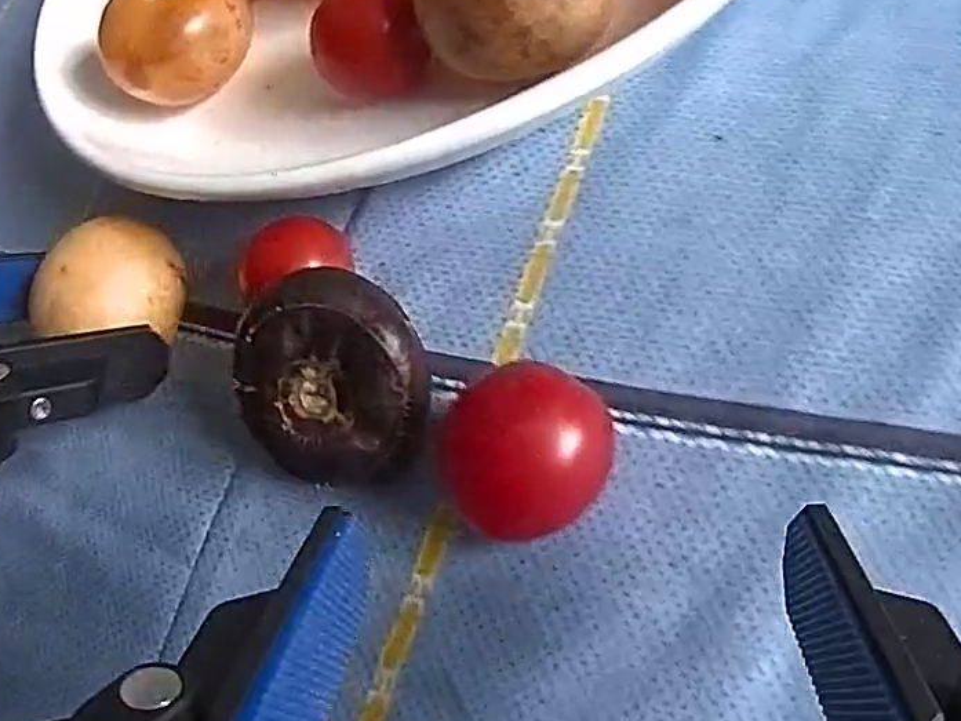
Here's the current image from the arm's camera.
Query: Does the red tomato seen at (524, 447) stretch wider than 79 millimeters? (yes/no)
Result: no
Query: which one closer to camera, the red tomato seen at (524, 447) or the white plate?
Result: The red tomato is nearer the lens.
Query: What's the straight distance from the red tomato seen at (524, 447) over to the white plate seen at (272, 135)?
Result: My estimate is 120 millimeters.
